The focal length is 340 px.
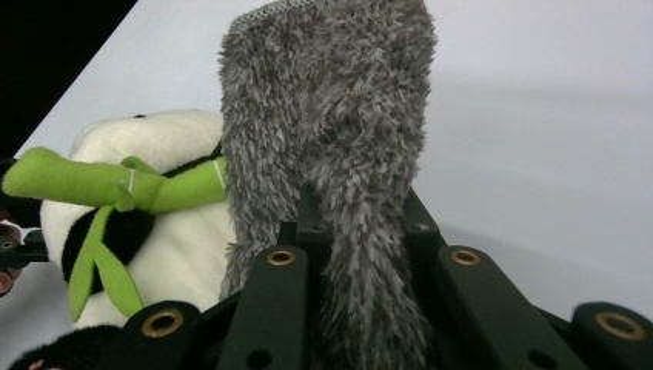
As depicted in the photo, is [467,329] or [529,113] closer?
[467,329]

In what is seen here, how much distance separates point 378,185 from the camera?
7.9cm

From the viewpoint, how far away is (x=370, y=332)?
0.068 meters

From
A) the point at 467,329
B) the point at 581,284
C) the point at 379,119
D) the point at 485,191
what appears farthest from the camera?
the point at 485,191

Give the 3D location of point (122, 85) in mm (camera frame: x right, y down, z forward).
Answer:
(-265, -131, 434)

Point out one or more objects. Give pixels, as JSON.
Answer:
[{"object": "green felt bamboo sprig", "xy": [116, 185]}]

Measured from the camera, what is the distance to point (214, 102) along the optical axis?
34.3 cm

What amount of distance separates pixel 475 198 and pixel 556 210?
0.042 m

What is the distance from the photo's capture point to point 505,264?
0.595 ft

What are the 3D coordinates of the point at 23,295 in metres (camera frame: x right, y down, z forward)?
(-0.297, 0.108, 0.328)

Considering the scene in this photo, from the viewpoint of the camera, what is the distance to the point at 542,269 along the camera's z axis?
17.4 centimetres

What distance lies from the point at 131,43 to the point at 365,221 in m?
0.535

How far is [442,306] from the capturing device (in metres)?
0.068

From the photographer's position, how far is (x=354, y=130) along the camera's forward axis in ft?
0.278

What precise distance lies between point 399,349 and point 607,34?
26.0cm

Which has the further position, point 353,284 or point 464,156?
point 464,156

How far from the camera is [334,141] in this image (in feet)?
0.289

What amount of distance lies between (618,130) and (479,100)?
0.255 ft
